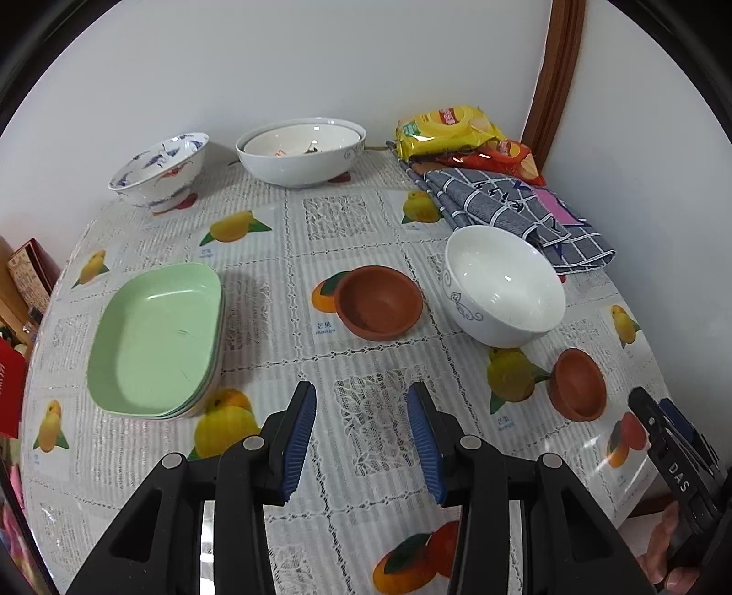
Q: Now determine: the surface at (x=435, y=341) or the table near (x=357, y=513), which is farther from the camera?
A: the surface at (x=435, y=341)
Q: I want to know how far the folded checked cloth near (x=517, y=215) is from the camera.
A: 25.5 centimetres
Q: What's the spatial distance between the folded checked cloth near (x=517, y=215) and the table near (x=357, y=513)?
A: 31.3 centimetres
